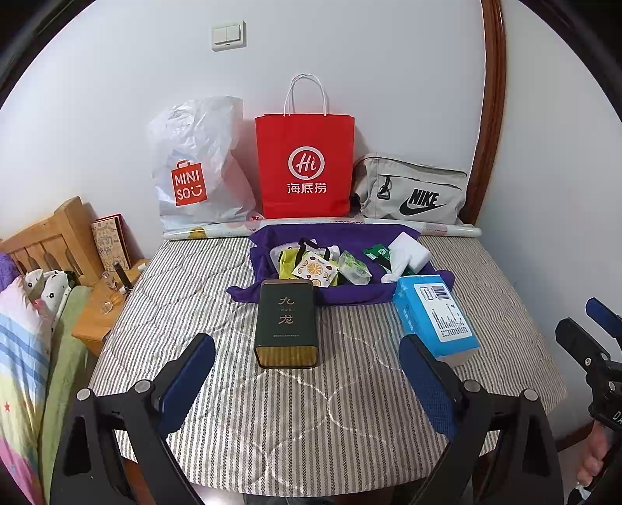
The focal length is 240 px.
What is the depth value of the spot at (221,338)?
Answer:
0.350 m
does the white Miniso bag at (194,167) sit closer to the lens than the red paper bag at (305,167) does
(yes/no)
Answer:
yes
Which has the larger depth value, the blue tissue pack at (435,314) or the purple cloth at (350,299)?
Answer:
the purple cloth
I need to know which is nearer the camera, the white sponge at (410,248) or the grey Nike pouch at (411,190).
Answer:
the white sponge
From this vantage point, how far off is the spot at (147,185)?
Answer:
0.609 m
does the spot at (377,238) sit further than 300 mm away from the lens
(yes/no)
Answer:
yes
